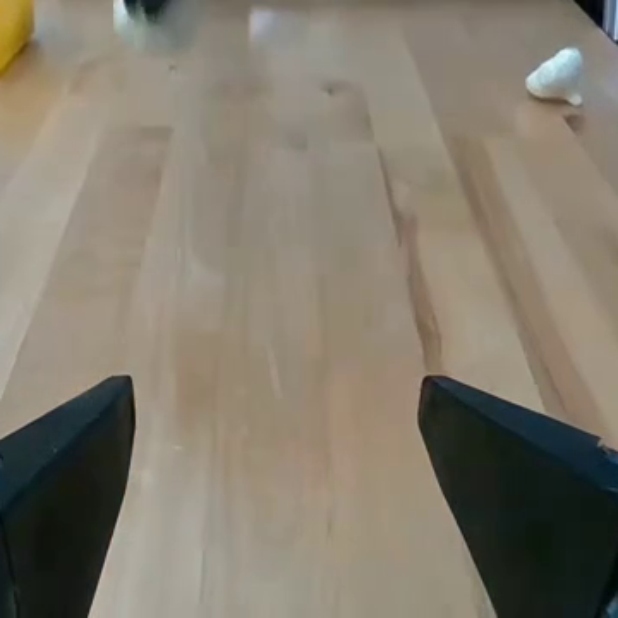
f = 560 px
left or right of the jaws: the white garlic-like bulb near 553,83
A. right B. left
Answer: A
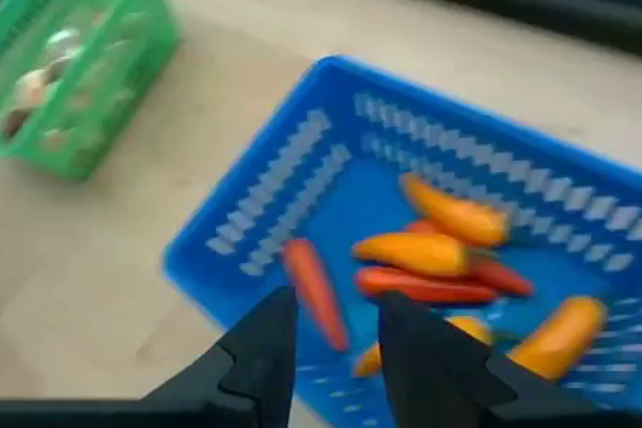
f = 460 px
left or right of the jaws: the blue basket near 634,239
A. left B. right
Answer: B
